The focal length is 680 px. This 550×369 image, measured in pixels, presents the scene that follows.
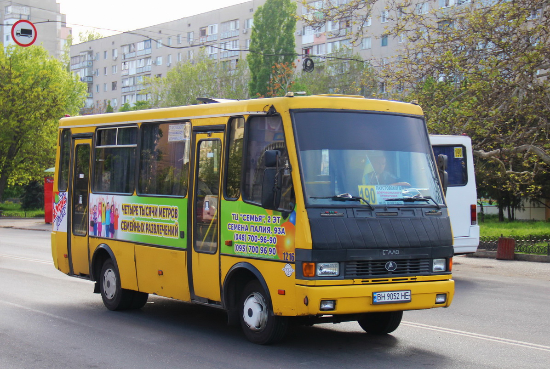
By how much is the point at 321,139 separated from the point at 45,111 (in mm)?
42715

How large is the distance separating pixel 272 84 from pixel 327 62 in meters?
16.0

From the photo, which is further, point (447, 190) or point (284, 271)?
point (447, 190)

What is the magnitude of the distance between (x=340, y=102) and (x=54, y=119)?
43.0 m

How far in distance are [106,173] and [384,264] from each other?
202 inches

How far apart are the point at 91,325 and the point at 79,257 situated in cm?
214

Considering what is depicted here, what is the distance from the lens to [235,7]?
256ft

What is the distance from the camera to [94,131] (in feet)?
35.1

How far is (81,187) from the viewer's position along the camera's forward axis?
429 inches

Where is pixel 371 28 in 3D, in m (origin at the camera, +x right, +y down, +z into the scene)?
(8.97, -14.49, 62.97)

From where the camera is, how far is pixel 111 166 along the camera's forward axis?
10258 mm

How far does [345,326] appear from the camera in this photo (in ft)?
29.0

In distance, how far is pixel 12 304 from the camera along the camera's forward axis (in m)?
10.4

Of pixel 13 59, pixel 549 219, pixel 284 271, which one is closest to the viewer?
pixel 284 271

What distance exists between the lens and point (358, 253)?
683 centimetres

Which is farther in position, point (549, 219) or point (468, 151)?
point (549, 219)

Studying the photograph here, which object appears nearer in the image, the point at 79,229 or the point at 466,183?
the point at 79,229

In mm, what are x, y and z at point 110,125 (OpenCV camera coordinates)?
(-2502, -900, 10312)

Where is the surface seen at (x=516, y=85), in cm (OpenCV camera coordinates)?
(648, -267, 1823)

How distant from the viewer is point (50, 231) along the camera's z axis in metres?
32.9

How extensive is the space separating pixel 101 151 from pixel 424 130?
16.7 ft

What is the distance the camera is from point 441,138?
1491cm

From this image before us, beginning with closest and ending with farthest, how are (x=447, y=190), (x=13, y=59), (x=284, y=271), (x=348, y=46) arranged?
(x=284, y=271) → (x=447, y=190) → (x=13, y=59) → (x=348, y=46)
